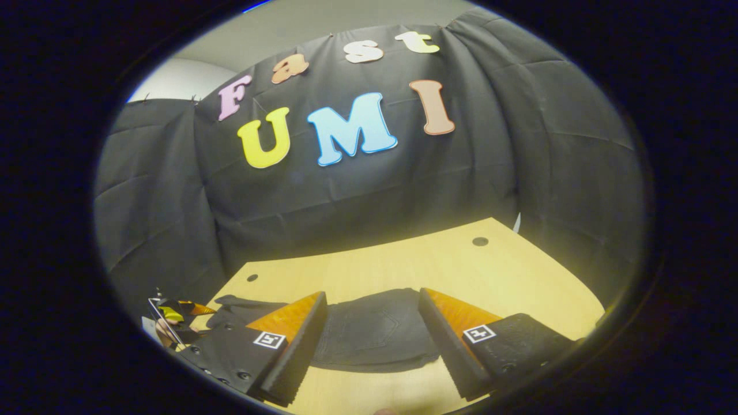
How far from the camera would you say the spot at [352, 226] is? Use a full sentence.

The camera is separated from the spot at [352, 226] by 32.0 inches.

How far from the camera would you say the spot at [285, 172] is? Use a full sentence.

The camera is separated from the spot at [285, 172] by 30.0 inches.

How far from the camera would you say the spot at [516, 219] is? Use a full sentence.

The camera is separated from the spot at [516, 219] by 28.4 inches.

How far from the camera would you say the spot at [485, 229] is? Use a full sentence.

The camera is separated from the spot at [485, 229] by 23.7 inches.

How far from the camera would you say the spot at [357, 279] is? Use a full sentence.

The camera is separated from the spot at [357, 279] by 19.4 inches.

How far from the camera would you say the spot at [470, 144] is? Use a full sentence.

The camera is separated from the spot at [470, 144] by 27.7 inches.

